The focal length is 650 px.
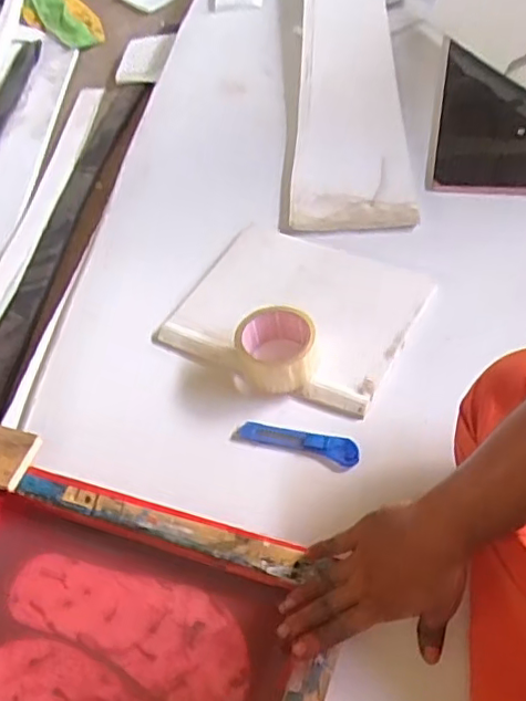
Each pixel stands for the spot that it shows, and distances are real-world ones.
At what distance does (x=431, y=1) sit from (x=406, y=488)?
1011mm

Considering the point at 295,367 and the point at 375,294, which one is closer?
the point at 295,367

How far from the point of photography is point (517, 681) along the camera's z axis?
47.2cm

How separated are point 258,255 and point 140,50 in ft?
2.20

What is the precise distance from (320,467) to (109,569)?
0.790 feet

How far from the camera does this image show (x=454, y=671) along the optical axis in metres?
0.57

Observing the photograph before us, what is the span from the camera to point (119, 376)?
785 mm

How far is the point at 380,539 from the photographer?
0.52m

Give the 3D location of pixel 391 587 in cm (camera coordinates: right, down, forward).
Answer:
(10.5, 19.4, 50.8)

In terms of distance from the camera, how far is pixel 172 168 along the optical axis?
1077 mm

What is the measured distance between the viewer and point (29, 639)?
0.58 m

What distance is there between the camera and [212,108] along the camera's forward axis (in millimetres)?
1124

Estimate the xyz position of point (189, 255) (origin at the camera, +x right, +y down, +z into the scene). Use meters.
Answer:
(-0.113, -0.143, 1.031)

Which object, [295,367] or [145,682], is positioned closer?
[145,682]

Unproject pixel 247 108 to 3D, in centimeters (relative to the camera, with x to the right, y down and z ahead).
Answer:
(-2.5, -40.1, 113.9)

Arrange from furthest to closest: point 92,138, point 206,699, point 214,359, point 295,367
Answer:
point 92,138
point 214,359
point 295,367
point 206,699

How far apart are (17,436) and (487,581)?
481mm

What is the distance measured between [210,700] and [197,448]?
270 mm

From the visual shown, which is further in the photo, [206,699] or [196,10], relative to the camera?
[196,10]

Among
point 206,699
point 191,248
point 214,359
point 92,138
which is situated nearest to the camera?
point 206,699

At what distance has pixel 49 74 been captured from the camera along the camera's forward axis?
4.433 ft

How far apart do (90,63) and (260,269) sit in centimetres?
75.5

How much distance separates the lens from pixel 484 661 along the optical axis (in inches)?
19.66
